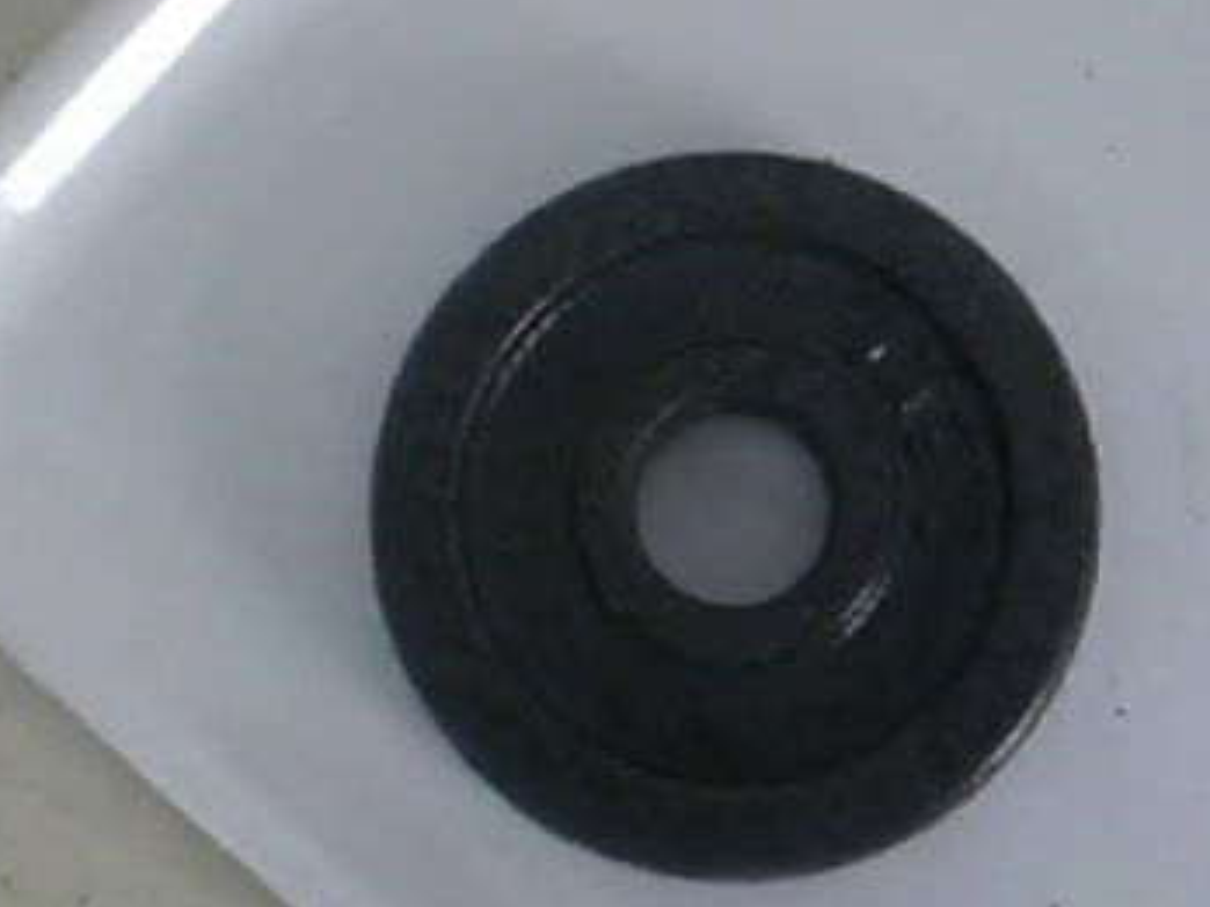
Query: How far away does the small round black weight plate sit from the point where this was shot?
Result: ~21.6 cm
Query: Looking at the small round black weight plate, how wide is it?
Result: ~9.3 cm
